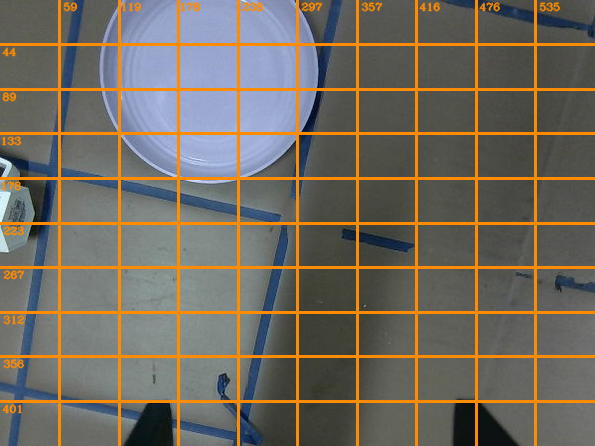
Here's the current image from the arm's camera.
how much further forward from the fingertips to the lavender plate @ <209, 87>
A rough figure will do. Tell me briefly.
Estimated 30 centimeters.
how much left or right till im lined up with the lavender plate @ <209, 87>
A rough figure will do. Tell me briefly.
For the lavender plate @ <209, 87>: 8 centimeters to the left.
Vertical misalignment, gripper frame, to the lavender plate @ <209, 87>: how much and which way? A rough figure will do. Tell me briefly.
Approximately 17 centimeters up.
